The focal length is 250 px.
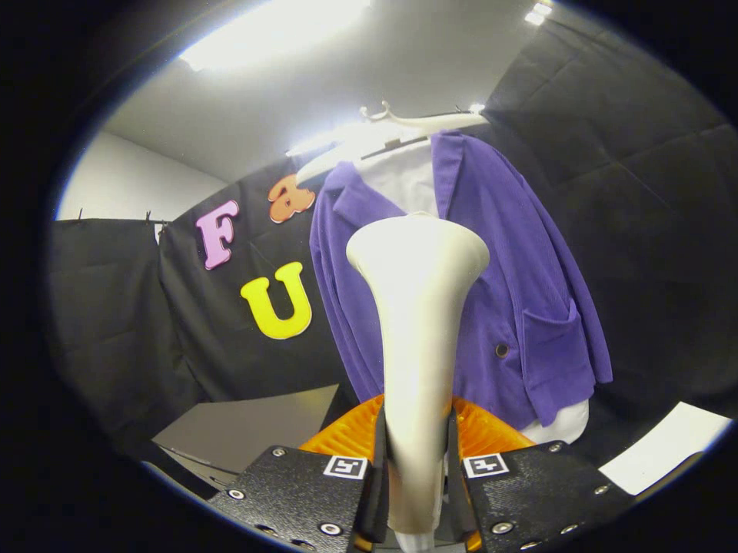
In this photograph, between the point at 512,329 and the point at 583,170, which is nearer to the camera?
the point at 512,329

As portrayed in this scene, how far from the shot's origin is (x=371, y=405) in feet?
0.40

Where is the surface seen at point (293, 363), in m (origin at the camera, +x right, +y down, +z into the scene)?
(-0.326, 0.402, 0.953)

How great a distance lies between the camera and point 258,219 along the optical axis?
106.9 cm

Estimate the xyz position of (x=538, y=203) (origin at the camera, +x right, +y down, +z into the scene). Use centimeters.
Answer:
(25.2, -13.3, 30.6)

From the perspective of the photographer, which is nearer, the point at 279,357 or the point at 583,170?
the point at 583,170

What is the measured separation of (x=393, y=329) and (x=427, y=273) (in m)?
0.04

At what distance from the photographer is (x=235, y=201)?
1.09 m

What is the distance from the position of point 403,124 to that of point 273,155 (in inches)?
119.27

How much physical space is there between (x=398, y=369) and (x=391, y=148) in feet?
1.41

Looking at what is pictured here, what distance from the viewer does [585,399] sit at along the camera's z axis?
25.2cm

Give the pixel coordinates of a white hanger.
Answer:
[422, 121]

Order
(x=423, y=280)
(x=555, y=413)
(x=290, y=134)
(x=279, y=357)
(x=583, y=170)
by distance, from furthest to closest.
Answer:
(x=290, y=134) > (x=279, y=357) > (x=583, y=170) > (x=555, y=413) > (x=423, y=280)

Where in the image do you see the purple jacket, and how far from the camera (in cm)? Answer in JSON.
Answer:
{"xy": [529, 292], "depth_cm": 29.8}

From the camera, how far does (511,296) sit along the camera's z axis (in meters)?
0.30

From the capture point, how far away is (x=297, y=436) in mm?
318

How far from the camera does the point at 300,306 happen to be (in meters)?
0.99

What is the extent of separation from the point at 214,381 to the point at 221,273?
578 millimetres

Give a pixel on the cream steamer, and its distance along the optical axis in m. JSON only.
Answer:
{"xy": [414, 339], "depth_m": 0.116}

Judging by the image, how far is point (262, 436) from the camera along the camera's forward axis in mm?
337
